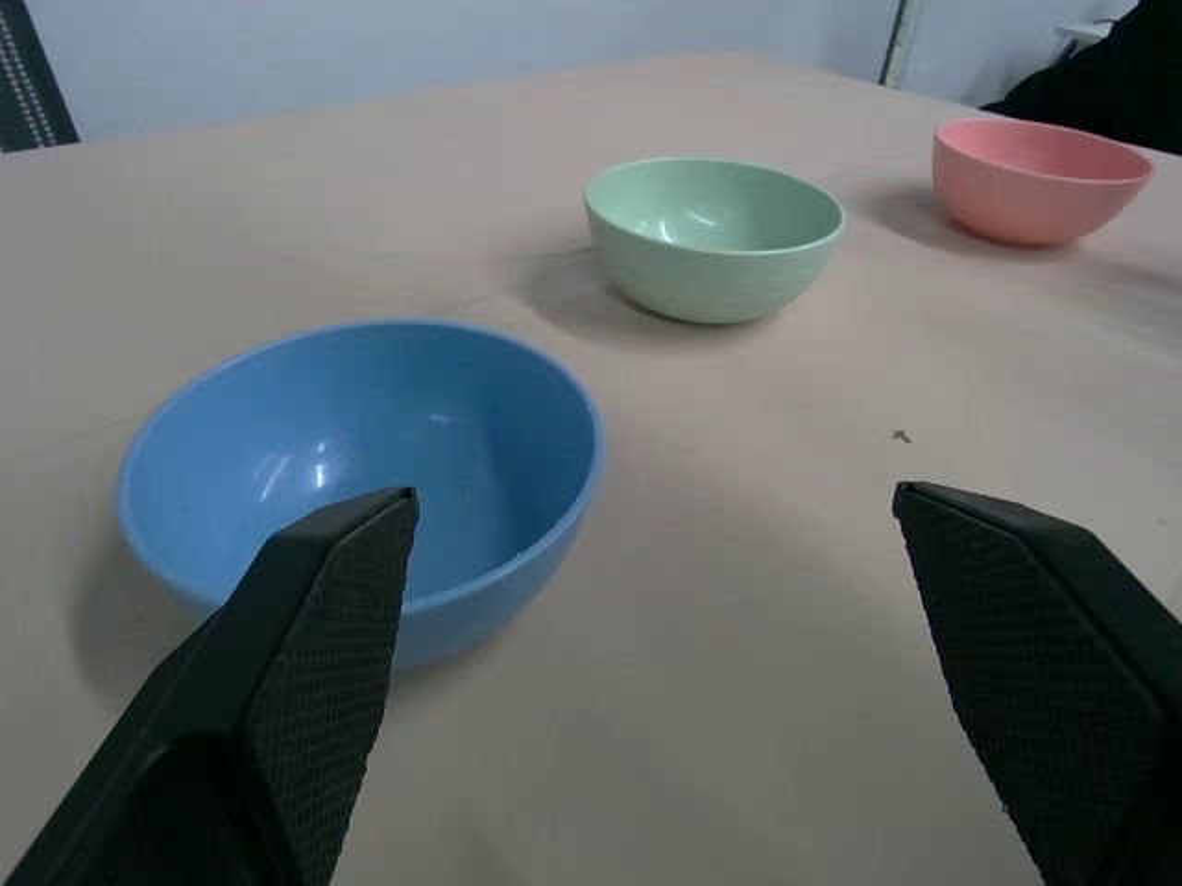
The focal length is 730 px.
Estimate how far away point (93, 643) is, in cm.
21.3
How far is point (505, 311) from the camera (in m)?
0.38
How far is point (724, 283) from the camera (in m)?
0.33
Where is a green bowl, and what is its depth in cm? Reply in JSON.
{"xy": [687, 259], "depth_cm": 32.2}
